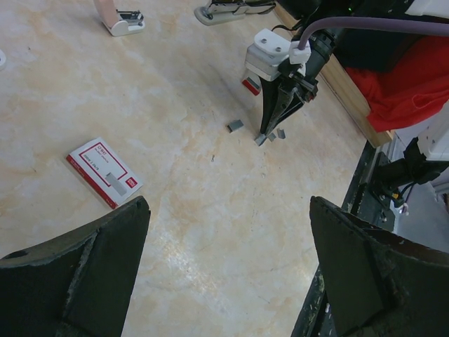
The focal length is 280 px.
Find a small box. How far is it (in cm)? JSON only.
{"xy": [95, 161], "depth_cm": 27.2}
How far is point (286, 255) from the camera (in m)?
0.399
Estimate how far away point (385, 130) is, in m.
0.700
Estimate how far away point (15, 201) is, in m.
0.230
